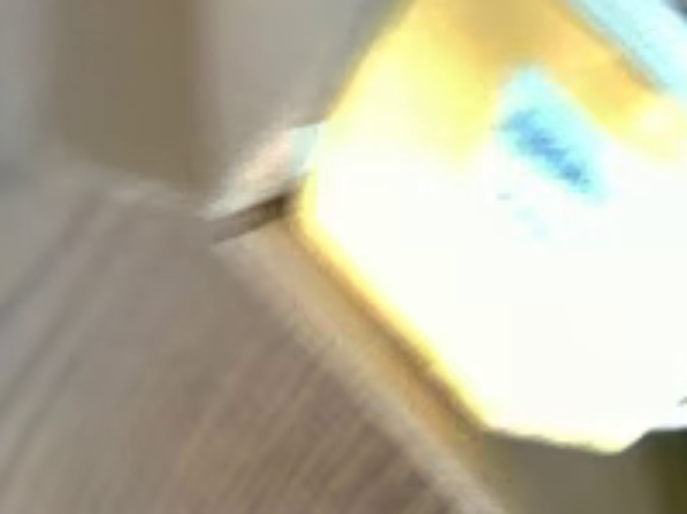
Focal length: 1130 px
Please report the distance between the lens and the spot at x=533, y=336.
It's roughly 196 millimeters from the lens.
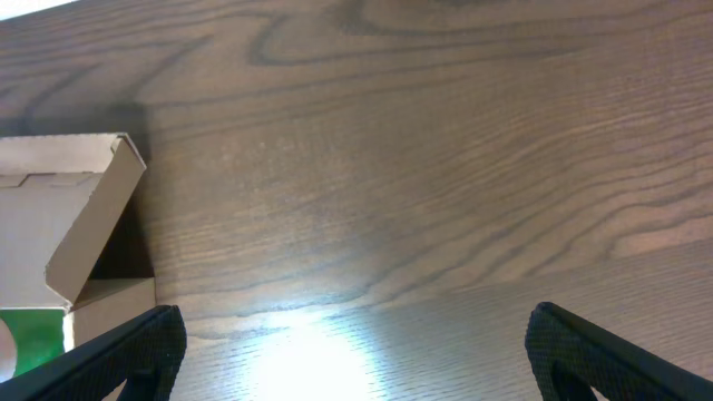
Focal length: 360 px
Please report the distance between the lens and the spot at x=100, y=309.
It's roughly 272 millimeters from the lens.
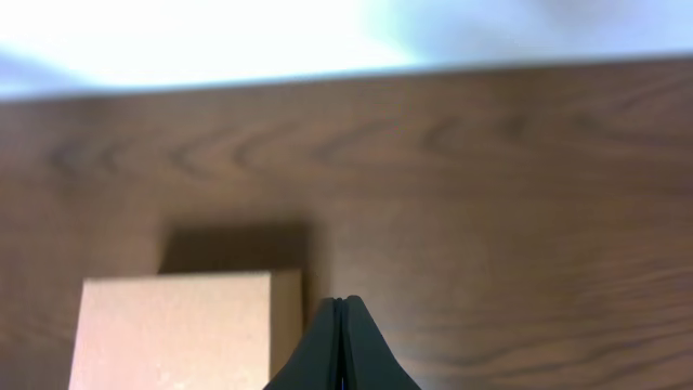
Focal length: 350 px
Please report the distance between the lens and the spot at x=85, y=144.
It's roughly 514 millimeters from the lens.
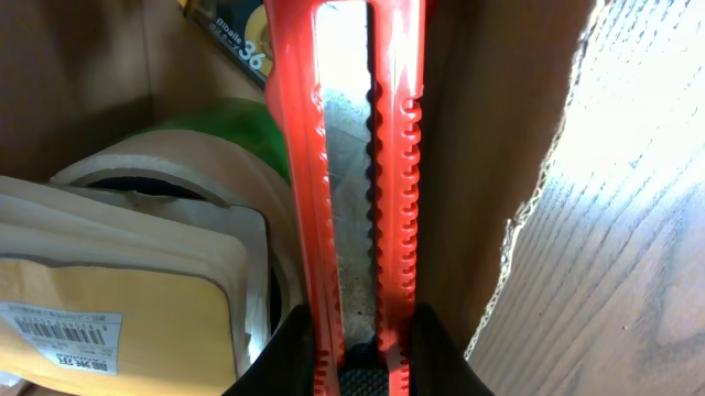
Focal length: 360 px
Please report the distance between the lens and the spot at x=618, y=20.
It's roughly 134 millimeters from the lens.
